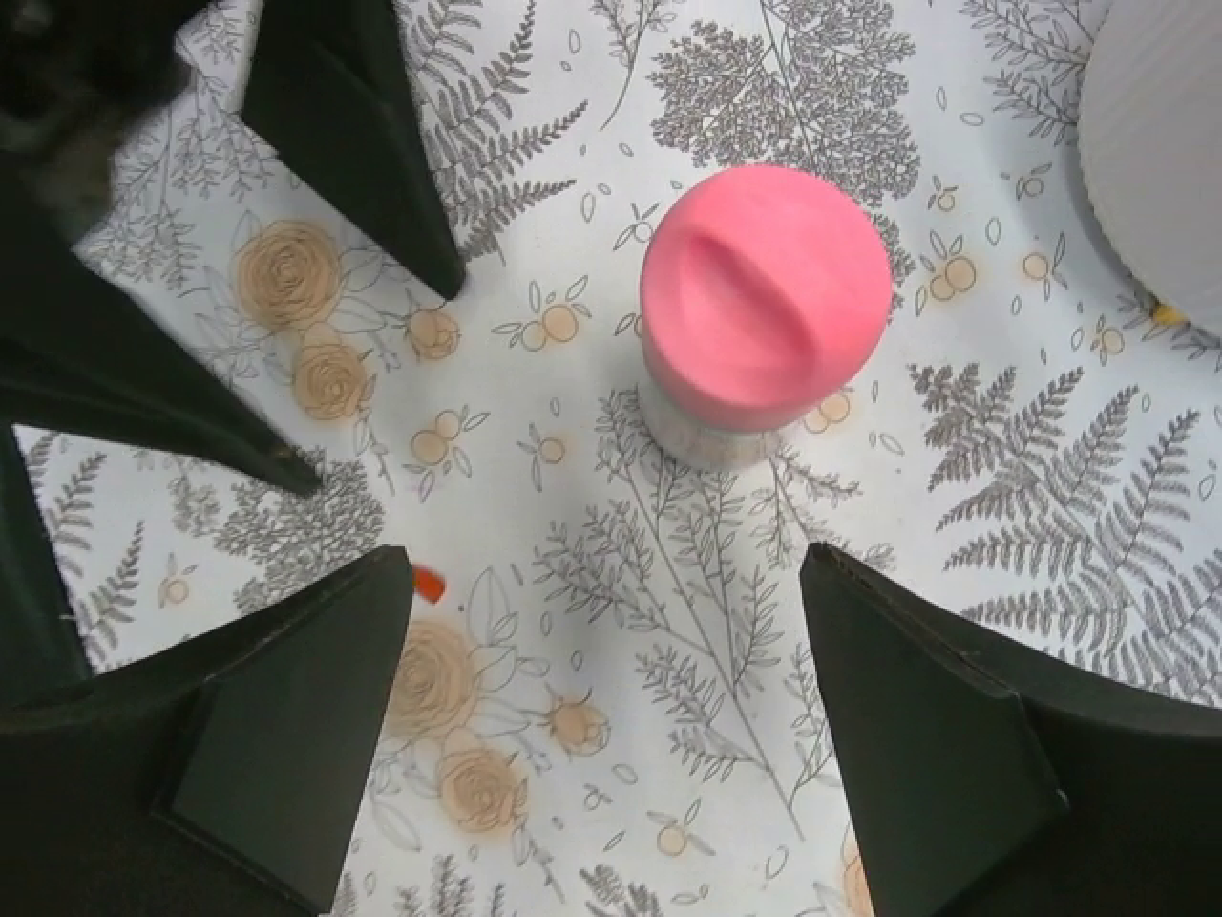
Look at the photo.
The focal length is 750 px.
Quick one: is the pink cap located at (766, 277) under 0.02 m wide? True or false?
False
